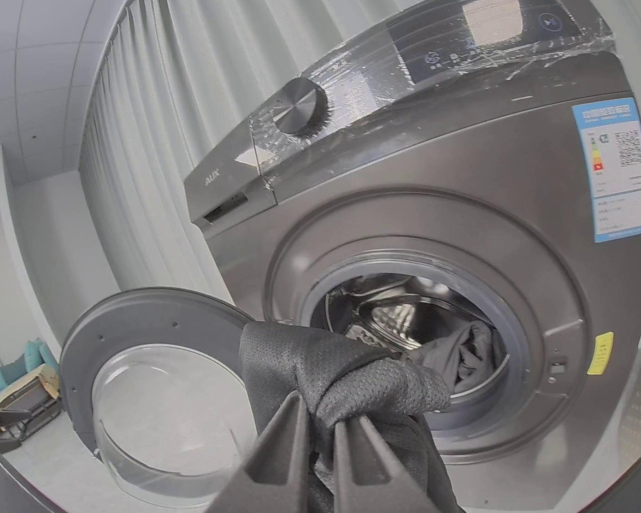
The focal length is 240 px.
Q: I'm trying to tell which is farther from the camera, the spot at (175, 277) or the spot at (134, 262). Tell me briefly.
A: The spot at (134, 262), by depth.
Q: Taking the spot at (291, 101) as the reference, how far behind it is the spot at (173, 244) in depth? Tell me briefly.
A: Approximately 1.31 meters.
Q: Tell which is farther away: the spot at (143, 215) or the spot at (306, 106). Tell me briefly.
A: The spot at (143, 215) is the more distant one.
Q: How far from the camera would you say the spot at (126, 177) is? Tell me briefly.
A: Maybe 1.71 meters.
